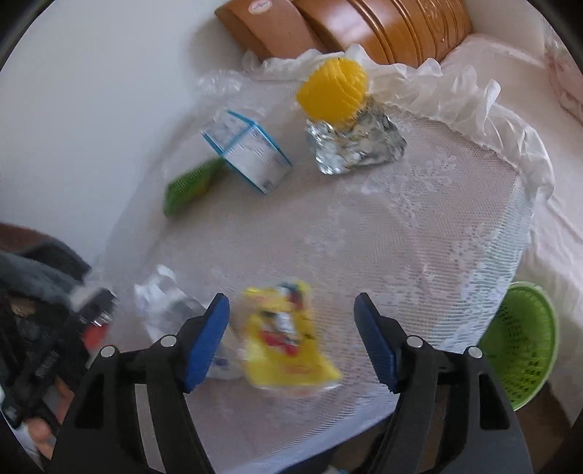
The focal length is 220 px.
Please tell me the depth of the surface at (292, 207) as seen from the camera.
It's roughly 19.0 centimeters from the lens.

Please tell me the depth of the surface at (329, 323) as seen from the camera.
It's roughly 13.9 centimeters from the lens.

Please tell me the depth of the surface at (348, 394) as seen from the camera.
It's roughly 11.4 centimeters from the lens.

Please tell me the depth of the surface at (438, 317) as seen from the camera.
It's roughly 10.9 centimeters from the lens.

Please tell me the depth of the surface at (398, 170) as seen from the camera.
It's roughly 15.7 centimeters from the lens.

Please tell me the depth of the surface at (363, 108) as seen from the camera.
It's roughly 18.1 centimeters from the lens.

